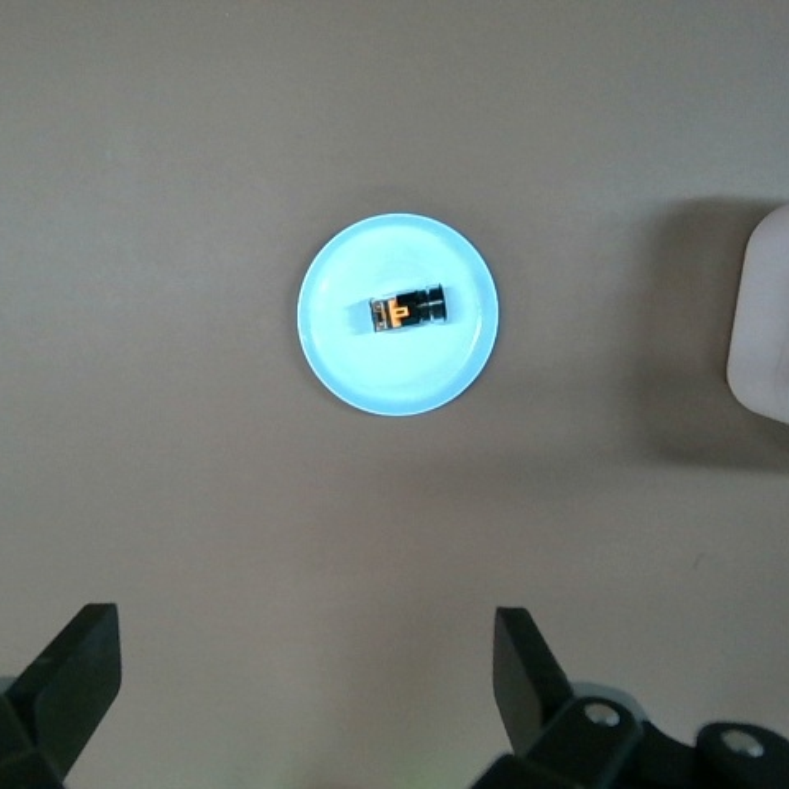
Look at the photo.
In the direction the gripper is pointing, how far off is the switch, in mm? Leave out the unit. 416
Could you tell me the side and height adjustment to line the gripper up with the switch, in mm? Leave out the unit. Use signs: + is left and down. -62, -108
